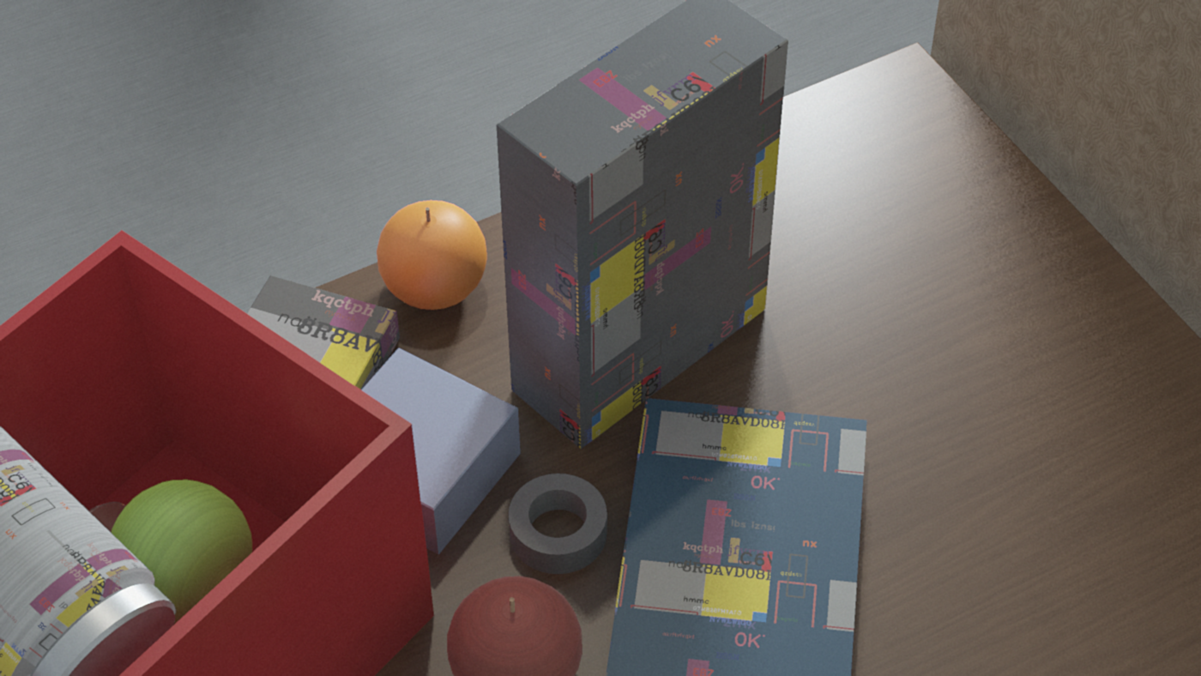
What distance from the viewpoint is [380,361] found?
4.135ft

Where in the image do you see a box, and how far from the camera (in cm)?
(640,212), 112.2 cm

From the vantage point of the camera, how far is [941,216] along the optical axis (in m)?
1.344

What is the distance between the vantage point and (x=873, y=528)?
119.6 cm

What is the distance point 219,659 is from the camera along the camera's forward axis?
3.254 ft

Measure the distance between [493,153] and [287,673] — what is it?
1.433m

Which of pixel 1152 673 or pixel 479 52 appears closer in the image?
pixel 1152 673

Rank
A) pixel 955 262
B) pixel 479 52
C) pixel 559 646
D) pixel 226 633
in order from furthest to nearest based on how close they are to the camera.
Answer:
pixel 479 52 > pixel 955 262 > pixel 559 646 > pixel 226 633

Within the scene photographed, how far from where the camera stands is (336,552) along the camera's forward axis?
3.388 feet

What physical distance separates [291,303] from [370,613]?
24.3 centimetres

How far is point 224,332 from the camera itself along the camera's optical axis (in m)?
1.087

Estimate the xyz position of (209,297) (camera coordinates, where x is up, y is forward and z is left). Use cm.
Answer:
(2.0, 108.0, 19.5)

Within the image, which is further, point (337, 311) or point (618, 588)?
point (337, 311)

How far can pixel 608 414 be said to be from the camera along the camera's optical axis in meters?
1.230

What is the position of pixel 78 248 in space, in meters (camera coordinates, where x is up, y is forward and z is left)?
(0.097, 2.349, 0.567)

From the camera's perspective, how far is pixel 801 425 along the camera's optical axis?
1.210 m

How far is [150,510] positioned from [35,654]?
0.381 feet

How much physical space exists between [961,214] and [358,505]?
491 millimetres
